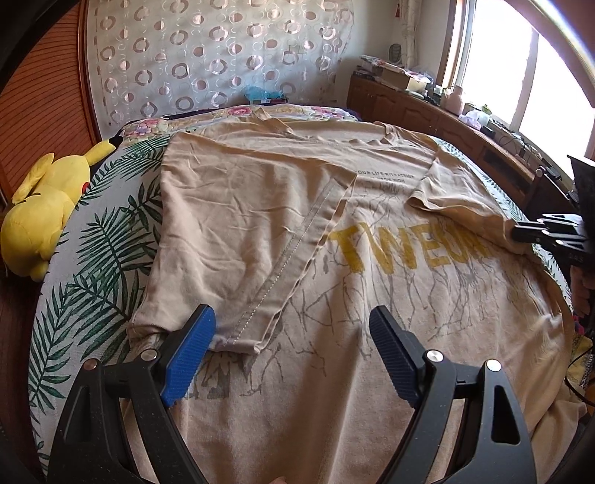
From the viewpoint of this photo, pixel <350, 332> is 11.5 centimeters away.
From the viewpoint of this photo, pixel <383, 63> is 131.6 centimeters away.
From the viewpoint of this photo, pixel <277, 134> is 27.4 centimeters away.
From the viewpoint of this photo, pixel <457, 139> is 104.0 centimeters away.
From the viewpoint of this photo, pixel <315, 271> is 14.4 centimeters away.
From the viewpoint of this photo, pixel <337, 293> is 13.4 centimeters away.
